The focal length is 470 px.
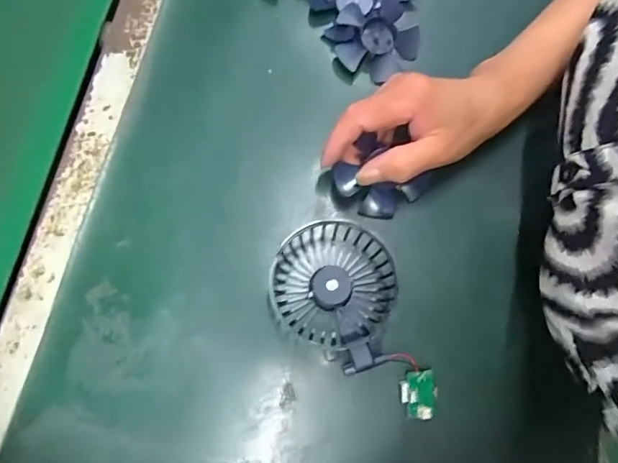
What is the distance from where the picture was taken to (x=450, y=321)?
1.155 ft

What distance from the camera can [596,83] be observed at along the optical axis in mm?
280

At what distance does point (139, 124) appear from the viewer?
1.269ft

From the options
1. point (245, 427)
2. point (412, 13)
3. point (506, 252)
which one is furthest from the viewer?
point (412, 13)

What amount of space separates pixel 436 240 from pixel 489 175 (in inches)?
2.58

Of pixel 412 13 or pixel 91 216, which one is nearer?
pixel 91 216

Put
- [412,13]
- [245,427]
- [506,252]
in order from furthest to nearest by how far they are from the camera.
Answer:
[412,13] → [506,252] → [245,427]

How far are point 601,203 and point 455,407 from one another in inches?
6.43

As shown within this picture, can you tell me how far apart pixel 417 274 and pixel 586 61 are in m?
0.175

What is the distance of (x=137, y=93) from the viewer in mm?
388

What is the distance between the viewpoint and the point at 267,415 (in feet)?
1.080

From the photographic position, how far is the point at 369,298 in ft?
1.152

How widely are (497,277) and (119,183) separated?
30.0cm

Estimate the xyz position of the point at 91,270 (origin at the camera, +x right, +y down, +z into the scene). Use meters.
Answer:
(-0.164, 0.030, 0.349)

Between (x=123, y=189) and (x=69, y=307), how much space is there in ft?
0.320

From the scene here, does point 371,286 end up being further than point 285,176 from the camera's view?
No

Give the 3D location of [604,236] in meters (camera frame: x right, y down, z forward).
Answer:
(0.154, 0.002, 0.253)

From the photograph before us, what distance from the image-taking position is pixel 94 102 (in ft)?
1.261

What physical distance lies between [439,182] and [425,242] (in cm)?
4.8

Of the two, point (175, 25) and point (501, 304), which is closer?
point (501, 304)

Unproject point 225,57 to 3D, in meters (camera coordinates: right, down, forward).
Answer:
(-0.075, -0.157, 0.423)

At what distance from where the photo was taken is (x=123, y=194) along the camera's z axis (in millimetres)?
365

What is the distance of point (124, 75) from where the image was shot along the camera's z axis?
39.0 centimetres
